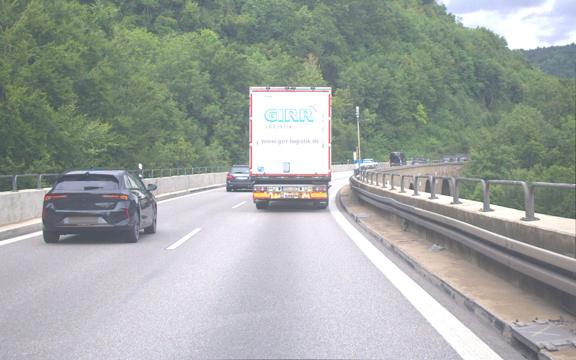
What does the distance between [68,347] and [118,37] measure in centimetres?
6040

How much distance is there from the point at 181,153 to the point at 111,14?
33.6 feet

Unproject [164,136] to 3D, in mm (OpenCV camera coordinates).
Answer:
(-7829, -2521, 66065)

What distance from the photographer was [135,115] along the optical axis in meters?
54.3

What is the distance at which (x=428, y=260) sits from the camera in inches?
579

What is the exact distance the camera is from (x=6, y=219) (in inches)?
897

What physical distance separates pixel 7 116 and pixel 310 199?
651 inches

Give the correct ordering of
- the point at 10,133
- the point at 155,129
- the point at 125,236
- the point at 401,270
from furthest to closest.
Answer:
the point at 155,129 > the point at 10,133 > the point at 125,236 > the point at 401,270

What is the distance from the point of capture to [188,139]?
6409 cm

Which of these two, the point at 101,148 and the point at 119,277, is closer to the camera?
the point at 119,277

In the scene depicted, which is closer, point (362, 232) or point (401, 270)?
point (401, 270)

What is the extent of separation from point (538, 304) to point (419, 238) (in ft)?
27.8

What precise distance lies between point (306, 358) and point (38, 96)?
3439cm

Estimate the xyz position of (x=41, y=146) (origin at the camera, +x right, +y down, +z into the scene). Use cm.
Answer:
(-981, -118, 4130)

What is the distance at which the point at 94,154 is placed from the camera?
43216 mm

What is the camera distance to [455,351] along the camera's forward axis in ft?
27.1

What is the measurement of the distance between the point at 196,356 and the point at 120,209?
10297 mm

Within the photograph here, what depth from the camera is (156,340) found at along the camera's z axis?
8.74 meters

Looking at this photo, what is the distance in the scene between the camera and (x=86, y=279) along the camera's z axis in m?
13.3

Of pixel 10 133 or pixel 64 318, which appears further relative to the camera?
pixel 10 133

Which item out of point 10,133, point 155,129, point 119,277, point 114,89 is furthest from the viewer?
point 155,129

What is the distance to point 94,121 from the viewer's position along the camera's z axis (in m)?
51.6

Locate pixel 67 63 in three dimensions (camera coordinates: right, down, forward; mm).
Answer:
(-9190, -4696, 43127)
